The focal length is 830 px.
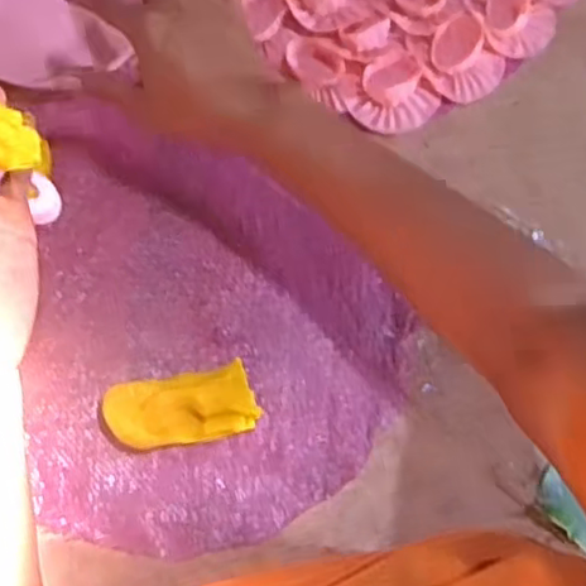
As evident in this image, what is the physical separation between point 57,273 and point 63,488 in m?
0.15

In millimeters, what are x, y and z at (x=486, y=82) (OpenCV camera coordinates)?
(151, -163, 655)

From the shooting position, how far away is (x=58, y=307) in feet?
1.89

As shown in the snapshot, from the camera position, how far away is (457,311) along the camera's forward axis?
0.46m

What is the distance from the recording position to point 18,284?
39.4cm

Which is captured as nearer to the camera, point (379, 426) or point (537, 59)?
point (379, 426)

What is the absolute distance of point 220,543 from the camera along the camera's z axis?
1.771ft

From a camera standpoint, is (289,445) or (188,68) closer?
(188,68)

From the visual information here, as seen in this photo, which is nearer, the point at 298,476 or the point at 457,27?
the point at 298,476

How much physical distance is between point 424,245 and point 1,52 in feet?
1.23

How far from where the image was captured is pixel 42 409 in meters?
0.56

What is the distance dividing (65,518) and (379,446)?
0.707ft

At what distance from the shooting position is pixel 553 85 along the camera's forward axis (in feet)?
2.15

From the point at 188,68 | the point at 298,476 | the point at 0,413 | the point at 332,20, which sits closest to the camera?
the point at 0,413

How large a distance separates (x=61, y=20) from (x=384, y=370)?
0.36m

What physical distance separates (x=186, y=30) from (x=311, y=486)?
0.995 ft

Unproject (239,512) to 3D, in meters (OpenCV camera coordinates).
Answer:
(-0.036, 0.146, 0.548)

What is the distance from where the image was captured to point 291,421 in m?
0.57

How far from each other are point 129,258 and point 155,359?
77mm

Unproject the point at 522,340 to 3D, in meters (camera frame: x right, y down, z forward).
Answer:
(0.118, 0.024, 0.428)

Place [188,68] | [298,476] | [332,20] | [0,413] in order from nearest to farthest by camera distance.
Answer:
[0,413] < [188,68] < [298,476] < [332,20]

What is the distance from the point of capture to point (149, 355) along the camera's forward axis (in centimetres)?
57.4

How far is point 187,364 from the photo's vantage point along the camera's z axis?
57.5 centimetres
